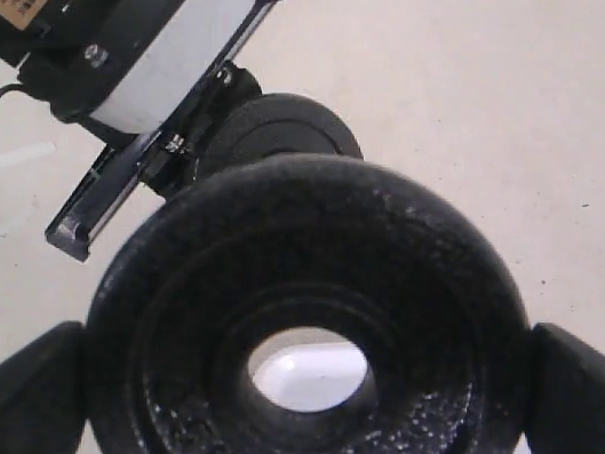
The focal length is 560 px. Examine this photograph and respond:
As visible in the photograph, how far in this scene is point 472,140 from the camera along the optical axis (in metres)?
0.473

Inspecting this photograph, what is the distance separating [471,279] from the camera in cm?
10.9

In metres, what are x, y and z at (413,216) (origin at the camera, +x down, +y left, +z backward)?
(-0.002, -0.021, -0.107)

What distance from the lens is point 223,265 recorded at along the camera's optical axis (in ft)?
0.360

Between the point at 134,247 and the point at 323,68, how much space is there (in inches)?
19.28

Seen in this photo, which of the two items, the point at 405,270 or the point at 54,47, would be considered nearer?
the point at 405,270

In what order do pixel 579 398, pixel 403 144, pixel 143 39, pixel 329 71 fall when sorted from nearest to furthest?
pixel 579 398 < pixel 143 39 < pixel 403 144 < pixel 329 71

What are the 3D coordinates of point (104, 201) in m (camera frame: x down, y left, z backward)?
(-0.009, 0.072, -0.206)

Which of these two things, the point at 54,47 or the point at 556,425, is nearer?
the point at 556,425

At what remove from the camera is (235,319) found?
0.372 feet

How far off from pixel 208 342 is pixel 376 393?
3.6cm

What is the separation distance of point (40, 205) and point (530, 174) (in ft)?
1.408

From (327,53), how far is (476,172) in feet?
0.715

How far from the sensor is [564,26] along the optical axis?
532 mm

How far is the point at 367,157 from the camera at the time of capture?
48.5 centimetres

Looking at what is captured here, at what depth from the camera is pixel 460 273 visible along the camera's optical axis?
0.109 m

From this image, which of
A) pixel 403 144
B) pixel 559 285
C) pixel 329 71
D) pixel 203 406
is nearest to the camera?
pixel 203 406

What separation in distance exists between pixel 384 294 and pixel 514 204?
35.0 centimetres

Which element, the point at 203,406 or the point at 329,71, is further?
the point at 329,71

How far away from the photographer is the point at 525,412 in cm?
11.3

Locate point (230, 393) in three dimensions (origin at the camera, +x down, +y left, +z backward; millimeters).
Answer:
(34, 15, -118)

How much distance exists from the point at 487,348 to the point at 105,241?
42.6 centimetres

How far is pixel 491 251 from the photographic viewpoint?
112 millimetres
